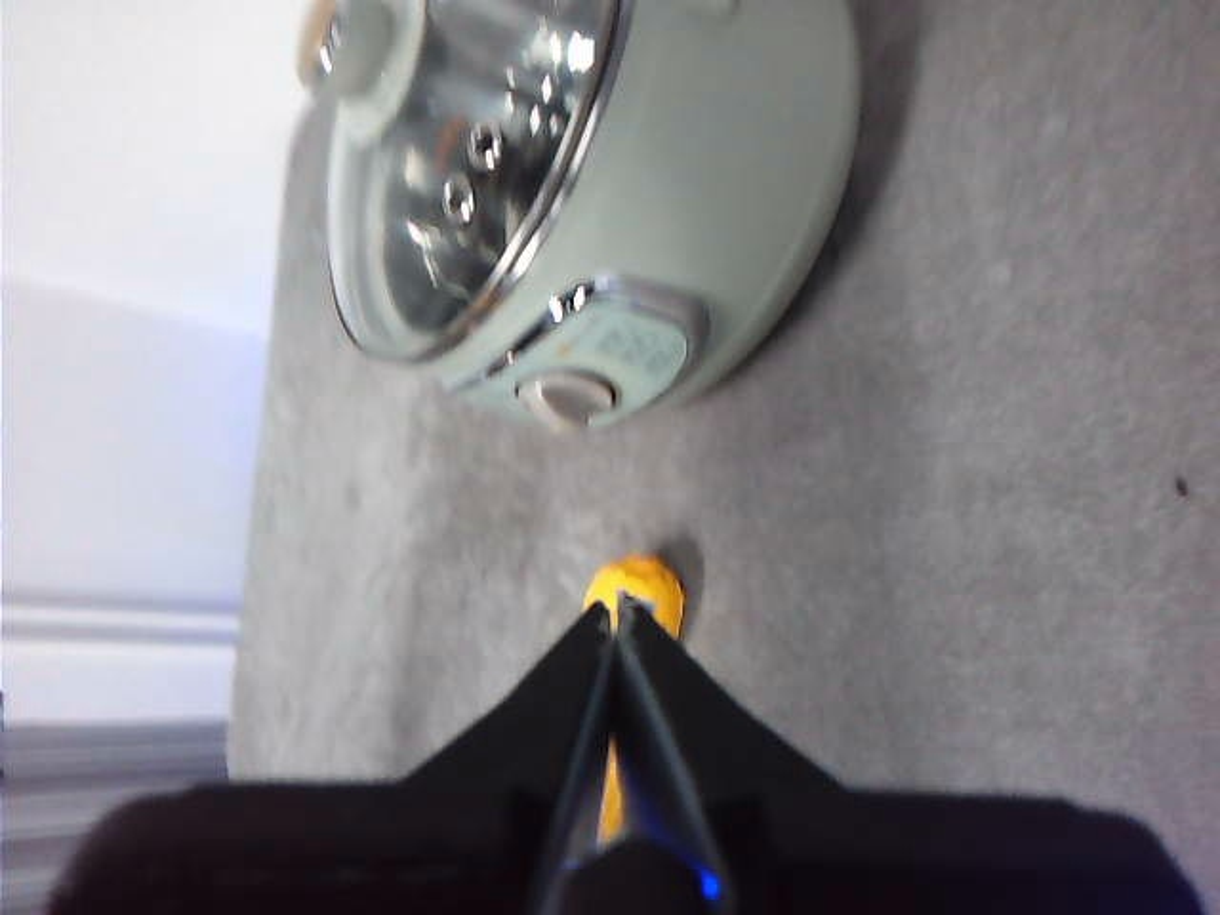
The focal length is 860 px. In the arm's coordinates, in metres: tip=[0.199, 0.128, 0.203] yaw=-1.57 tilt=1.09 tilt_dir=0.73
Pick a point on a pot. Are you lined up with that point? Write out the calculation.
Pot: pixel (746, 191)
Going straight down, the gripper lands at: (1148, 697)
Offset right in the image ≈ -0.070 m
Offset up in the image ≈ 0.175 m
Image right, in the arm's axes = (cos(yaw), sin(yaw)) = (cos(-1.57), sin(-1.57)) = (0.001, -1.000)
Image up, in the arm's axes = (-sin(yaw), cos(yaw)) = (1.000, 0.001)
Move = offset right * image right + offset up * image up = -0.070 * (0.001, -1.000) + 0.175 * (1.000, 0.001) = (0.175, 0.070) m
New position = tip + move = (0.199, 0.128) + (0.175, 0.070) = (0.374, 0.198) m
Length of the move = sqrt(0.175^2 + 0.070^2) = 0.188 m
Lined up (within 0.02 m)? 0.188 >= 0.02, so no
